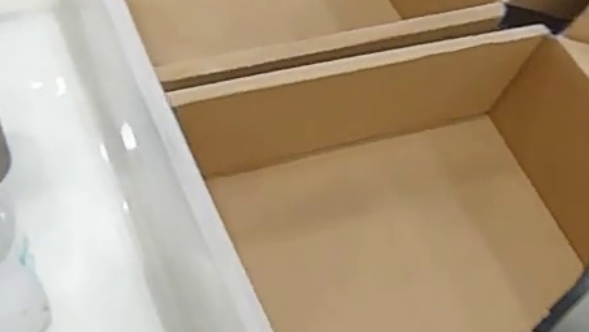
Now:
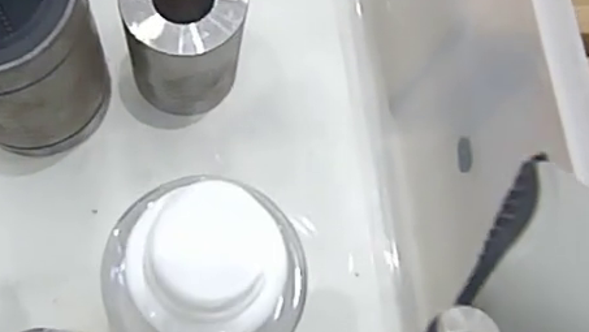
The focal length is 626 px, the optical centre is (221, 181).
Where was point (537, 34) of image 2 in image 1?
[130, 70]
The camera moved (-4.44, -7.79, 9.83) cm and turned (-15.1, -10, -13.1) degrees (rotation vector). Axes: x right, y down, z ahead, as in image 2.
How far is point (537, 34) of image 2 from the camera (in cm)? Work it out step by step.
Match in image 1: (130, 70)
Lens distortion: too large to triangulate
Depth ≈ 13.1 cm
